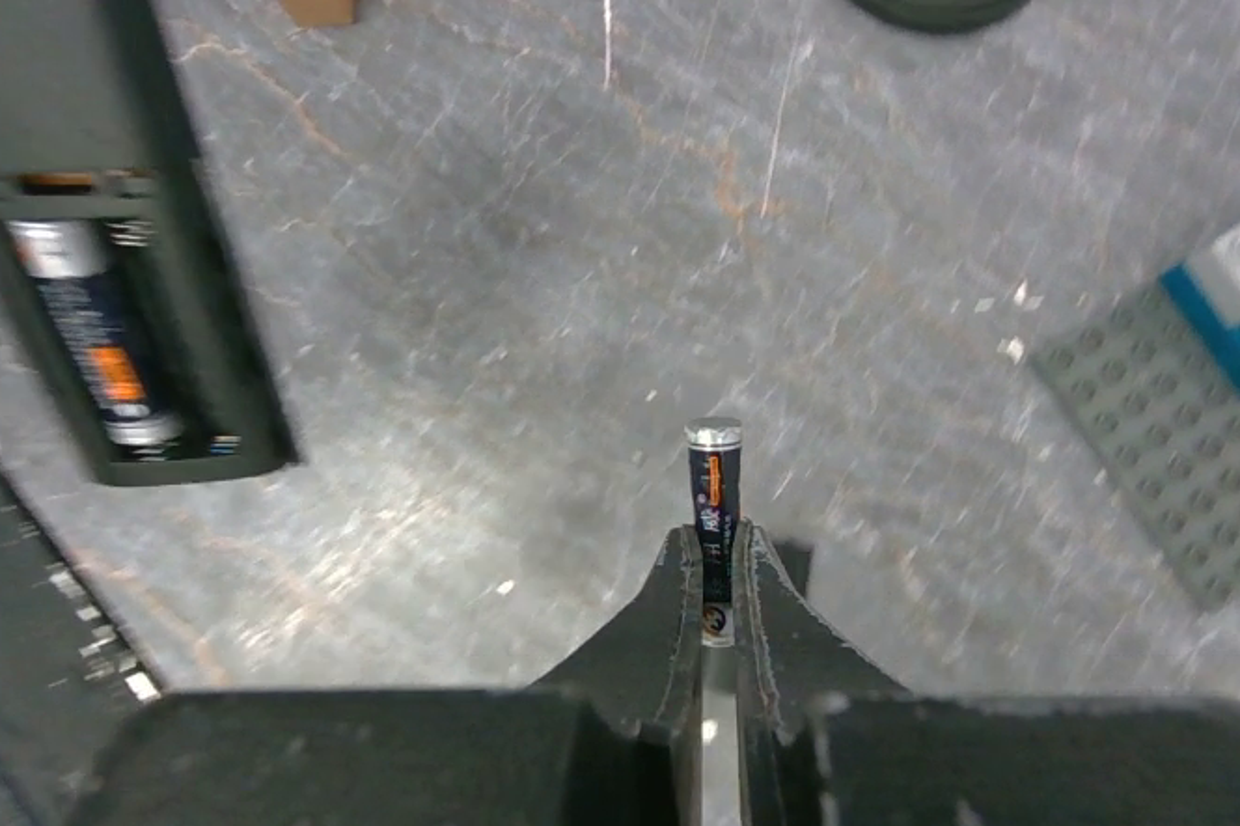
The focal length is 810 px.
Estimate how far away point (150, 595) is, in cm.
31.5
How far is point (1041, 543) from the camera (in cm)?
33.4
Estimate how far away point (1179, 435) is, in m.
0.334
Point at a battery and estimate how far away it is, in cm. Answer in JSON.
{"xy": [66, 256], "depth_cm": 12.8}
